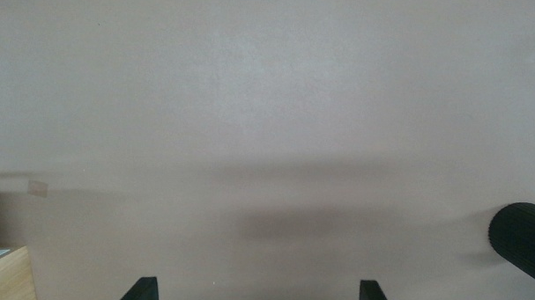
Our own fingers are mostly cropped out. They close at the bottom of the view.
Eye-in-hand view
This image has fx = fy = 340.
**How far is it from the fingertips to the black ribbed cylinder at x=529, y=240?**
Distance from the claw tips to the black ribbed cylinder at x=529, y=240 is estimated at 43.8 centimetres.

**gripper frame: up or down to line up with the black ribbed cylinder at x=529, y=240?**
In the gripper's own frame, pointing straight at the black ribbed cylinder at x=529, y=240 requires the gripper to move down.

